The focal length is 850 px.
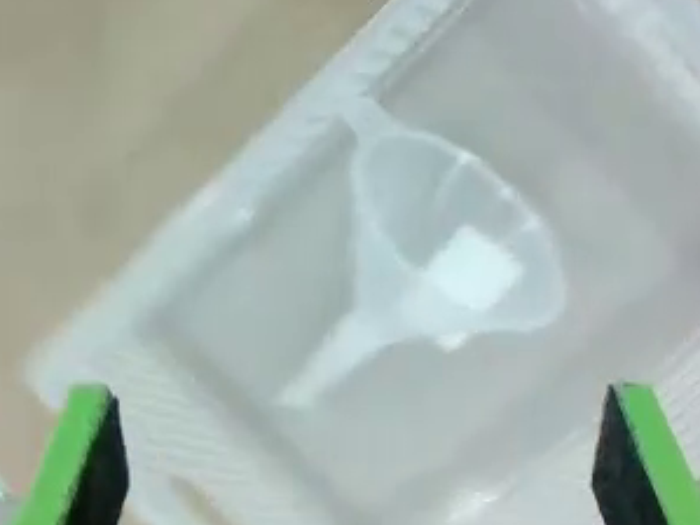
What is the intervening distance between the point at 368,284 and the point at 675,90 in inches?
6.40

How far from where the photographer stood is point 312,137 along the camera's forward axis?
1.168 feet

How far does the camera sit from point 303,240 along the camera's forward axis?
1.269 ft

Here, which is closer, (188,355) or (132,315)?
(132,315)

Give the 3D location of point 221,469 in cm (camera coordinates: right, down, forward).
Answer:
(-6.1, 10.0, 39.3)

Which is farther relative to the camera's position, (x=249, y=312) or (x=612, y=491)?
(x=249, y=312)

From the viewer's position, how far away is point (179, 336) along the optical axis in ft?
1.34

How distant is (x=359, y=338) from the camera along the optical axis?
1.294ft

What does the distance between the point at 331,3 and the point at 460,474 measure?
230 mm

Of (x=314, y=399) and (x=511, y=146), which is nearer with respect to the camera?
(x=511, y=146)

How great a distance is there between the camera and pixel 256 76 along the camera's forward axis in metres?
0.37

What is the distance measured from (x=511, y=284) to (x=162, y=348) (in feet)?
0.56

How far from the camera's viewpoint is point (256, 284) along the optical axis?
39.6cm

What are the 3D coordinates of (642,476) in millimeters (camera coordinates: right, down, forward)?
(44, 33, 121)

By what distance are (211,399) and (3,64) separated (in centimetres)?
19.8

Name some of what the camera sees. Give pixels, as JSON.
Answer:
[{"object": "clear funnel", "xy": [436, 270]}]

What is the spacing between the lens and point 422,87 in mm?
361

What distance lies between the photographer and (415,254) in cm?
38.0
